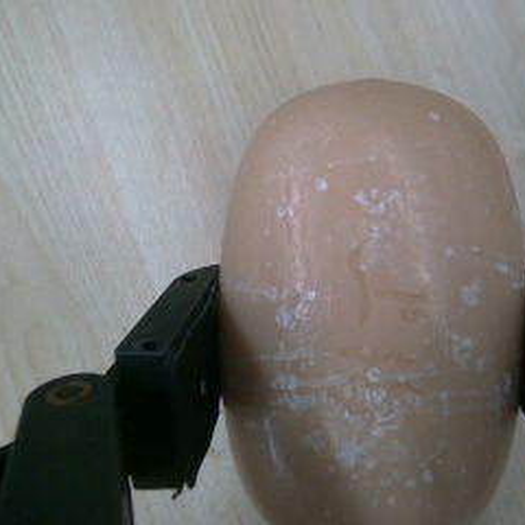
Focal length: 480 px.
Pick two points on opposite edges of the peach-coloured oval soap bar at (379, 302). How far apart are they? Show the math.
Physical size ≈ 5.1 cm
Opposite edges: (222, 302), (523, 302)
Size in pixels = 523 - 222 = 301 px
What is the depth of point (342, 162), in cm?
7.5
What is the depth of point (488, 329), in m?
0.076
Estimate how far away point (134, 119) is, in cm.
13.2
